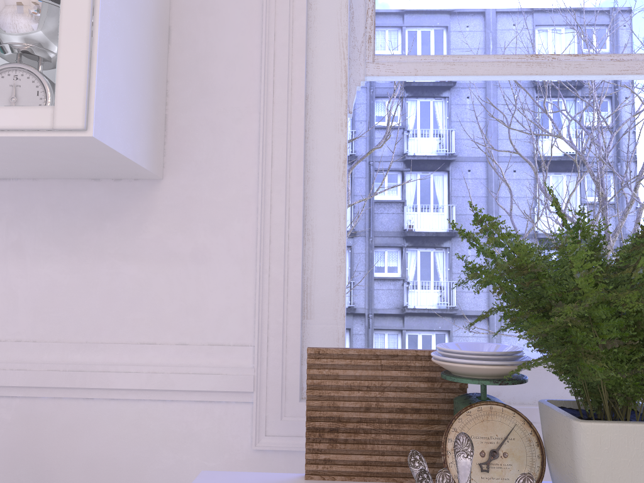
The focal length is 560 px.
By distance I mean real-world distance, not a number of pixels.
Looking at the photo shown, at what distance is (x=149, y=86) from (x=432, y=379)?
0.91 m

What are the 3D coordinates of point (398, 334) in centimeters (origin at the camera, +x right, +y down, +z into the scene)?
(63, 77, 462)

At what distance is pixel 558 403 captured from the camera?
882 millimetres

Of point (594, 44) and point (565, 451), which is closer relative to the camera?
point (565, 451)

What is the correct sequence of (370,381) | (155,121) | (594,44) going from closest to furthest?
(370,381)
(155,121)
(594,44)

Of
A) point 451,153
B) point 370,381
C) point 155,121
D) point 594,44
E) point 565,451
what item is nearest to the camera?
point 565,451

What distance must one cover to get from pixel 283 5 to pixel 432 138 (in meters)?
3.51

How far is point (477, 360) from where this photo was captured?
0.86m

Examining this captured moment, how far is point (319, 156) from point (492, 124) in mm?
3716

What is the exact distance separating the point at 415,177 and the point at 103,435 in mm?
3778

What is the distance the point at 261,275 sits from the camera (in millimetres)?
1352

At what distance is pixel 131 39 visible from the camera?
3.91ft

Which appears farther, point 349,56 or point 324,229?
point 349,56

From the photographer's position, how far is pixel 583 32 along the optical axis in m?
1.53

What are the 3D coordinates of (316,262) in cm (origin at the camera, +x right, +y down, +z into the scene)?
(-1, 5, 140)

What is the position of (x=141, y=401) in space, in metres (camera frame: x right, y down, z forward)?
(-0.44, 0.39, 1.35)

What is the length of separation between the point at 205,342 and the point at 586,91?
4.49 meters

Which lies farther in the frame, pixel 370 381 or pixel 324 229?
pixel 324 229

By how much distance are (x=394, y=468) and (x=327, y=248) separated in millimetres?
569

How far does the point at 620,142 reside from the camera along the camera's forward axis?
468 centimetres

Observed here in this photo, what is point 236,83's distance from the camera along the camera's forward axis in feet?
4.64

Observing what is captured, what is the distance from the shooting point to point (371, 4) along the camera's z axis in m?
1.56

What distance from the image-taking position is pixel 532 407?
1308mm
